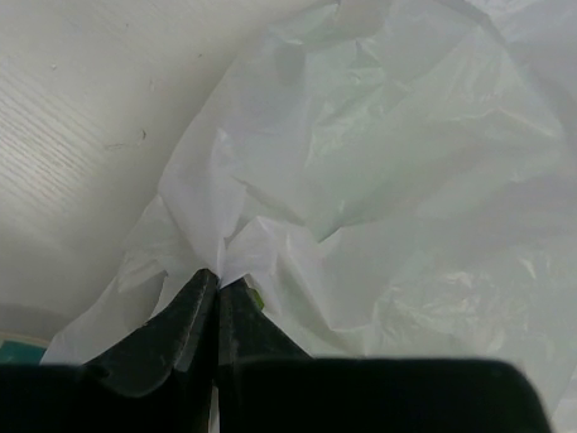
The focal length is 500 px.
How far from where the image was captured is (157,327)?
0.095 m

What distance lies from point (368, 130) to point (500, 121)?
8.6 cm

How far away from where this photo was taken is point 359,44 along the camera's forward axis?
234 mm

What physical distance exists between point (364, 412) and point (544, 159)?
0.301 m

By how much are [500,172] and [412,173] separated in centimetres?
5.6

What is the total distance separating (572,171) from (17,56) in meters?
0.307

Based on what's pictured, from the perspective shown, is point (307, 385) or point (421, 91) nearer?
point (307, 385)

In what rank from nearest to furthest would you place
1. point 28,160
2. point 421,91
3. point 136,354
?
1. point 136,354
2. point 28,160
3. point 421,91

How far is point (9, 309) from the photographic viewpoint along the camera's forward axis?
221mm

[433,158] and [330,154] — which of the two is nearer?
[330,154]

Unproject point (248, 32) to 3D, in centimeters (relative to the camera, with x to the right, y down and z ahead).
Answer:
(-2.3, -10.6, 28.4)

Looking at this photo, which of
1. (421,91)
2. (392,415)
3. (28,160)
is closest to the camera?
(392,415)

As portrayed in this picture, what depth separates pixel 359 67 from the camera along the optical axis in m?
0.237

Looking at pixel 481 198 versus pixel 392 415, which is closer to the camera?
pixel 392 415

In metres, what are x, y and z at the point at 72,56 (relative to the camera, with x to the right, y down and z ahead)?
(-0.107, -0.080, 0.235)

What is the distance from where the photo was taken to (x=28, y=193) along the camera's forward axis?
22.5 centimetres

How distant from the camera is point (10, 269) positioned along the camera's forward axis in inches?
8.74

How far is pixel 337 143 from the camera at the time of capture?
0.771 ft

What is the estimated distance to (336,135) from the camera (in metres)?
0.234

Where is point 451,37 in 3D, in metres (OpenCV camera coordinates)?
(0.080, -0.089, 0.253)

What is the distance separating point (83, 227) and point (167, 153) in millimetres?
59

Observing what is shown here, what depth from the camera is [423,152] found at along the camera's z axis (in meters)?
0.264

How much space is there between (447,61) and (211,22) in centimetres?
12.7
